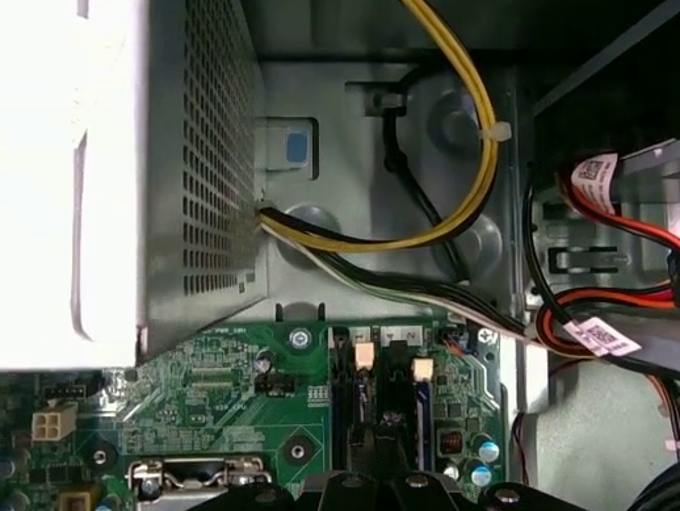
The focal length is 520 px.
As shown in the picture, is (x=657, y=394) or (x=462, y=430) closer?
(x=462, y=430)

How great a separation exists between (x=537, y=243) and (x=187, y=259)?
0.168 m

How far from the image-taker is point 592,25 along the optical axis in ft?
0.588

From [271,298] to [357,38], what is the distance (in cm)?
10.7

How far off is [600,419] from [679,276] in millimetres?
109

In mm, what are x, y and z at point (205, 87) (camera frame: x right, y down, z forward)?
(-26, -33, 100)

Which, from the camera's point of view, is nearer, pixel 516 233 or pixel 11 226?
pixel 11 226

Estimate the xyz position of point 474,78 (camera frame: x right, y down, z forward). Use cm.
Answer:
(3.6, -4.8, 13.8)

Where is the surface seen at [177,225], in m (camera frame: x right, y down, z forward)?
(-0.024, -0.005, 0.078)

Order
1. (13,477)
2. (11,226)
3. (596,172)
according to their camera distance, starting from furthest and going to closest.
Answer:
1. (13,477)
2. (596,172)
3. (11,226)

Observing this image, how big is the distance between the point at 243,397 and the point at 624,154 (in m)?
0.155

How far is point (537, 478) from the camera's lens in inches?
8.59

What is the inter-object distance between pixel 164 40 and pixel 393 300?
14.6 centimetres

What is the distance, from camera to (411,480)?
0.360ft

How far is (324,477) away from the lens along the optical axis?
0.113 m

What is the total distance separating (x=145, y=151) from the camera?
0.208 ft

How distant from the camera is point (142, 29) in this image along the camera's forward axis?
6.3 centimetres

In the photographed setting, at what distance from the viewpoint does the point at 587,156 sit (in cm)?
15.3

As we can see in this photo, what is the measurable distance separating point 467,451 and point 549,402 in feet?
0.158

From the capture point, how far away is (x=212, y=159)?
0.345 ft

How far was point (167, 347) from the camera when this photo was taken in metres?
0.073

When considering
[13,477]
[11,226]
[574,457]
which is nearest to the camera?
[11,226]
